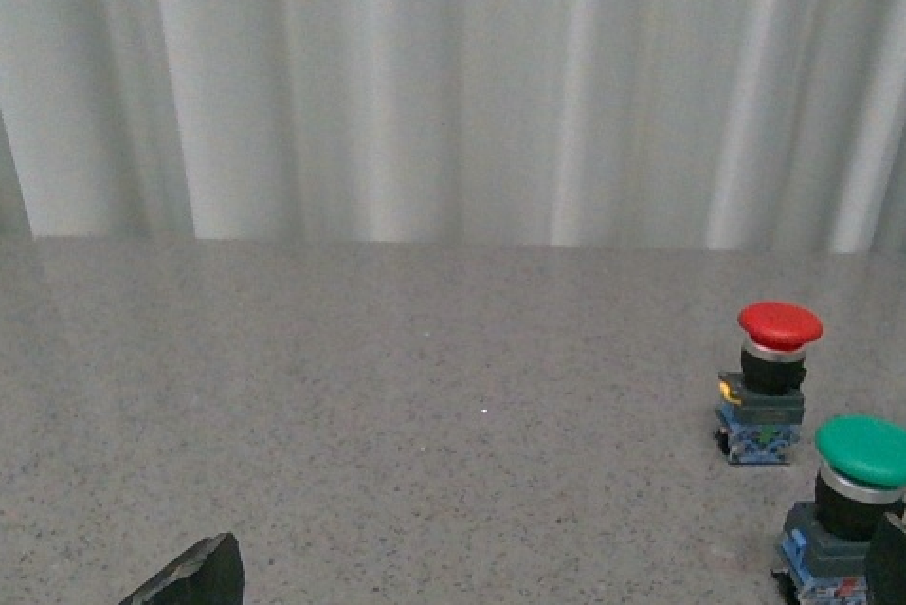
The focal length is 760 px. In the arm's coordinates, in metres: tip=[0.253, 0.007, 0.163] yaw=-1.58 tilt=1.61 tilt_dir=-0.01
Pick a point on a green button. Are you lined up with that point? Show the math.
Green button: pixel (872, 454)
Where the gripper would land if lowered vertically: below the image
Error right in the image: about 0.131 m
Error up in the image: about 0.139 m
Image right, in the arm's axes = (cos(yaw), sin(yaw)) = (cos(-1.58), sin(-1.58)) = (-0.009, -1.000)
Image up, in the arm's axes = (-sin(yaw), cos(yaw)) = (1.000, -0.009)
Move = error right * image right + error up * image up = 0.131 * (-0.009, -1.000) + 0.139 * (1.000, -0.009) = (0.138, -0.132) m
New position = tip + move = (0.253, 0.007) + (0.138, -0.132) = (0.391, -0.125) m
Distance to move = sqrt(0.138^2 + (-0.132)^2) = 0.191 m
Lined up (within 0.02 m)? 0.191 >= 0.02, so no
